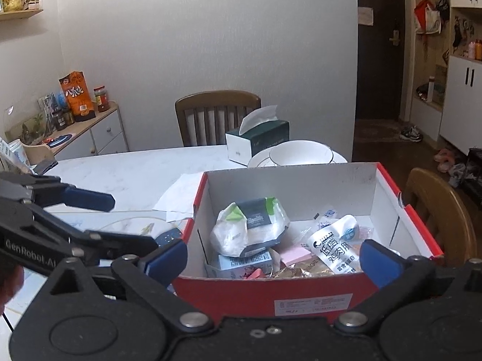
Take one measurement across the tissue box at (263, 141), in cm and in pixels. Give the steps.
True size ≈ 16.2 cm
Edges: (227, 150), (289, 135)
Size in pixels = √((289 - 227)² + (150 - 135)²) = 64 px
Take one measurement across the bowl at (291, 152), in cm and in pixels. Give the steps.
True size ≈ 11.6 cm
Edges: (269, 153), (332, 151)
Size in pixels = √((332 - 269)² + (153 - 151)²) = 63 px
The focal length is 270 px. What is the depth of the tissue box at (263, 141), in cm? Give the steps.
Distance = focal length × true size / size in pixels = 270 × 16.2 / 64 = 68.3 cm
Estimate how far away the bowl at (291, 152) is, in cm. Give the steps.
Distance = focal length × true size / size in pixels = 270 × 11.6 / 63 = 49.7 cm
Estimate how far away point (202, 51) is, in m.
1.17
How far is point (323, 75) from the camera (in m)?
1.27
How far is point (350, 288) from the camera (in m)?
0.24
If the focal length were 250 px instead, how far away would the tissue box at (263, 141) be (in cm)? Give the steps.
Distance = focal length × true size / size in pixels = 250 × 16.2 / 64 = 63.3 cm
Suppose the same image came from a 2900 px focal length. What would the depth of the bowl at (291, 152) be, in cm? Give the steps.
Distance = focal length × true size / size in pixels = 2900 × 11.6 / 63 = 534.0 cm
